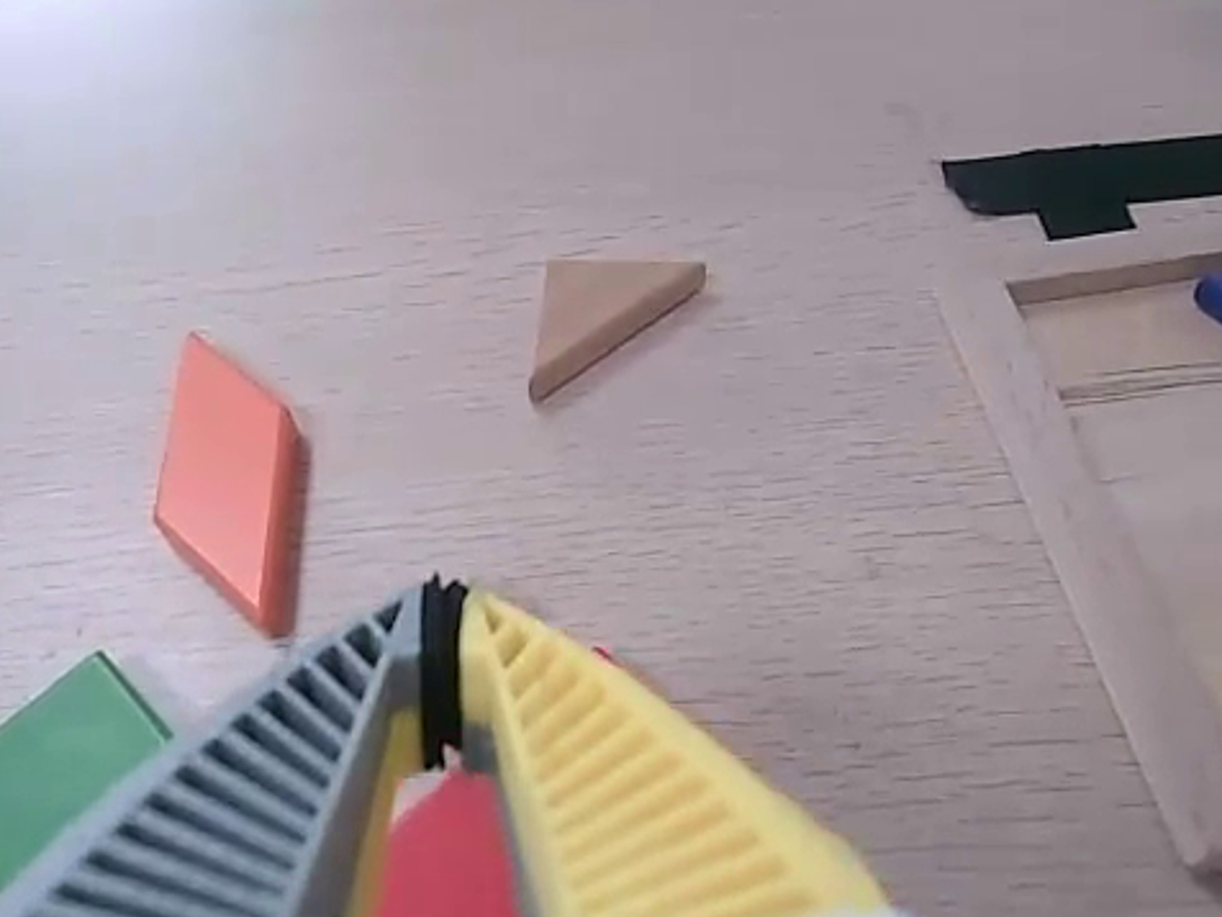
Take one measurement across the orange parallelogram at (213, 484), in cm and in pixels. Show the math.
Actual size ≈ 2.9 cm
Endpoints: (158, 479), (306, 493)
Size in the image = √((306 - 158)² + (493 - 479)²) = 149 px
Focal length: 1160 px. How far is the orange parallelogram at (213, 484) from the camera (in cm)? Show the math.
Distance = focal length · actual size / size in the image = 1160 · 2.9 / 149 = 22.6 cm
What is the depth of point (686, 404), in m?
0.236
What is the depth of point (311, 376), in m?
0.253
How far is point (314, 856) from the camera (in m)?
0.088
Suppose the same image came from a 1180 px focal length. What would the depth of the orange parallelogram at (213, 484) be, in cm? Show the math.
Distance = focal length · actual size / size in the image = 1180 · 2.9 / 149 = 23.0 cm
